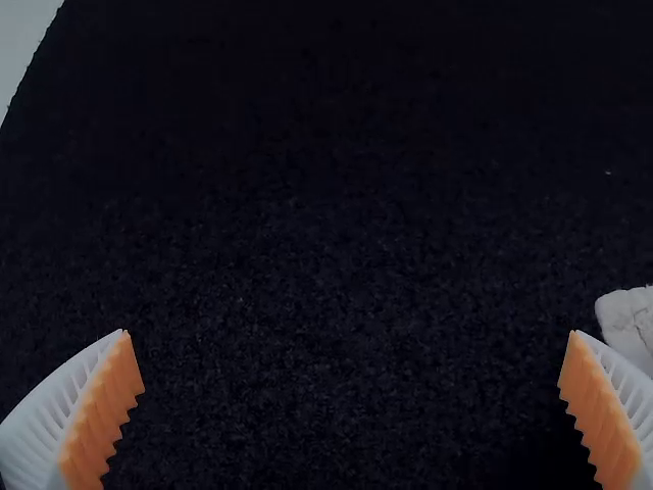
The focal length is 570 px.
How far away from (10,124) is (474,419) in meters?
0.289

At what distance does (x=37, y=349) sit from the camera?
7.32 inches

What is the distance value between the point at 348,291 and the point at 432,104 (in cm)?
10.9

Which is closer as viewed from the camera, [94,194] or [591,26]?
[94,194]

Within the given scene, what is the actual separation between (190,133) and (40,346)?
0.399ft

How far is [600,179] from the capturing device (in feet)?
0.774

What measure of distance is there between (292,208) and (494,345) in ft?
0.312

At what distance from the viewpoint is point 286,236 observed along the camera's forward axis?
216 mm

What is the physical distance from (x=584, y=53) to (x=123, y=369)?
30.1cm

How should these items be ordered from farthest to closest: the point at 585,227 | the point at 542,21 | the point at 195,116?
1. the point at 542,21
2. the point at 195,116
3. the point at 585,227

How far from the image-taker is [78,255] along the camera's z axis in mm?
210

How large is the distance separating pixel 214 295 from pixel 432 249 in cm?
8.3

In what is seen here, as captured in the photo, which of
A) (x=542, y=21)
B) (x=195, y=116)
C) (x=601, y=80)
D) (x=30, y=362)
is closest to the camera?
(x=30, y=362)

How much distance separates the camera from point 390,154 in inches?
9.47

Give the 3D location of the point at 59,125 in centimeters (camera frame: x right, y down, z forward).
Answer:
(-16.0, -7.0, 25.7)

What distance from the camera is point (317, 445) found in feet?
0.562

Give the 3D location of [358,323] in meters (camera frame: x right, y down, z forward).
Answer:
(0.001, 0.024, 0.196)

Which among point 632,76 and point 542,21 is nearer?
point 632,76

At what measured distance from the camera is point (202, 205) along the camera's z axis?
0.225 meters

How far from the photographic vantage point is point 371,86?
0.267m

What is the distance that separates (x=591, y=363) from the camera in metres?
0.099

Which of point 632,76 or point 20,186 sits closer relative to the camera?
point 20,186

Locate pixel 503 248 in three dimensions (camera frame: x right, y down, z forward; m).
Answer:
(0.058, -0.003, 0.214)
